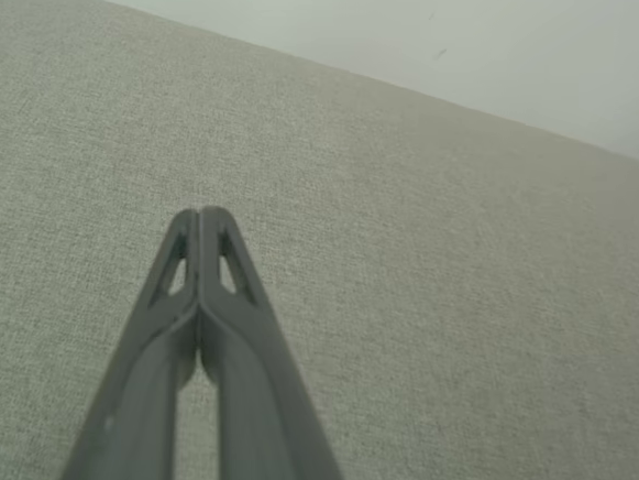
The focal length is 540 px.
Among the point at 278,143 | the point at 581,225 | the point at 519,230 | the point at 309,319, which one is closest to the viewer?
the point at 309,319

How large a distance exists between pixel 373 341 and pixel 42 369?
13.9 cm

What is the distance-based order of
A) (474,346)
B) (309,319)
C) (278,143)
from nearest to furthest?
1. (309,319)
2. (474,346)
3. (278,143)

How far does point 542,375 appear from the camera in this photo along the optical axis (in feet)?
0.909

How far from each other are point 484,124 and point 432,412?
1.078ft

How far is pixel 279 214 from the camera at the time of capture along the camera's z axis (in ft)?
0.904

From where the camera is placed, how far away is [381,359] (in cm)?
24.2

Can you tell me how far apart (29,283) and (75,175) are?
0.066 metres

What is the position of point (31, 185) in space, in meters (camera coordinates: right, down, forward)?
(-0.131, -0.025, 0.223)

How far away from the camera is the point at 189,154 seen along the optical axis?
11.04 inches

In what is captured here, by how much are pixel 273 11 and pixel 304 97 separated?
28.5 centimetres

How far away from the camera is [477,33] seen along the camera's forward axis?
682 mm

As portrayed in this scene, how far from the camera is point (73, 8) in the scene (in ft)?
1.255

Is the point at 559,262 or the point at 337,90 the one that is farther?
the point at 337,90

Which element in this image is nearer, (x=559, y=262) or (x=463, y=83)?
(x=559, y=262)

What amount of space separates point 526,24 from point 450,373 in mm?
566

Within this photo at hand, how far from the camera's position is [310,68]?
18.06 inches

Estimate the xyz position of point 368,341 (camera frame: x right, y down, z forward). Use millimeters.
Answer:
(20, 44, 246)

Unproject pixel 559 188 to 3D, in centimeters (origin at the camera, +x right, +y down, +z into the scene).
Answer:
(17.4, -3.9, 44.2)

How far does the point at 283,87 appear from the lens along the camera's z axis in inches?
15.56

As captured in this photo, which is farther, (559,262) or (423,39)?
(423,39)

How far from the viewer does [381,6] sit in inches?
25.32

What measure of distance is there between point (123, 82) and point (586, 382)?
0.295 metres
